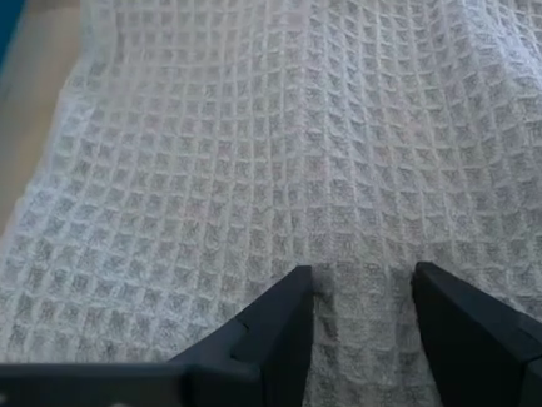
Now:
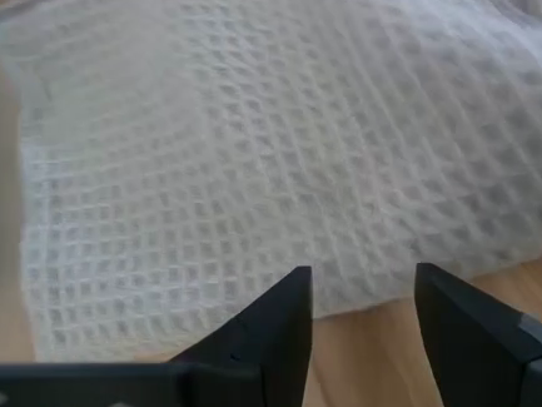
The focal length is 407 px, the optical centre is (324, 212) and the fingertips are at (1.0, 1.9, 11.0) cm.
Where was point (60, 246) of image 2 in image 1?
[67, 220]
